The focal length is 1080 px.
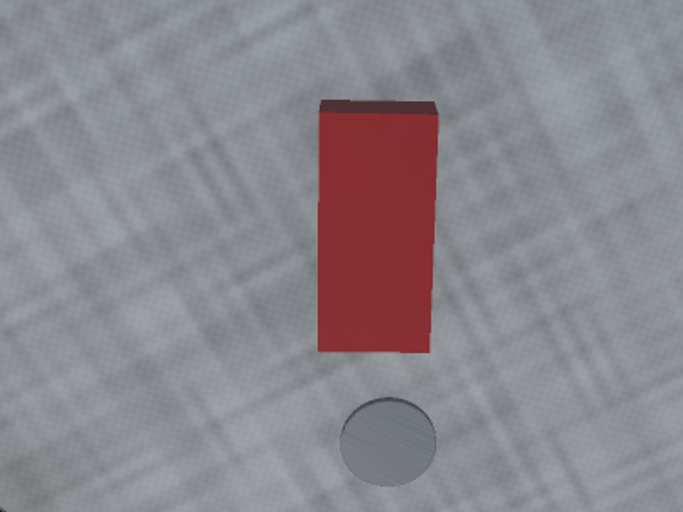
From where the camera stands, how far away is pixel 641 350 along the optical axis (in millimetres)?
225

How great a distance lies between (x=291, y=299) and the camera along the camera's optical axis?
8.77 inches

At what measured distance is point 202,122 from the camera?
0.211 meters

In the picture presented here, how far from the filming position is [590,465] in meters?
0.234

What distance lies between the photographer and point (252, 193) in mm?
216

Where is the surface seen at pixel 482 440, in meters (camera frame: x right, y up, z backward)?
(0.030, -0.040, -0.233)

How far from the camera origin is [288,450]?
0.234 m

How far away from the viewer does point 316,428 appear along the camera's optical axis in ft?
0.762

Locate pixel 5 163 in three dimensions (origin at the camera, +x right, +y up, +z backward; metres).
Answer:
(-0.066, 0.018, -0.214)

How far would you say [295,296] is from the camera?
0.223 m

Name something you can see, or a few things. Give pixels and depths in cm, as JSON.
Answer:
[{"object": "block", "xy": [376, 225], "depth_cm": 20.4}, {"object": "coin", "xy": [387, 441], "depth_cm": 23.1}]
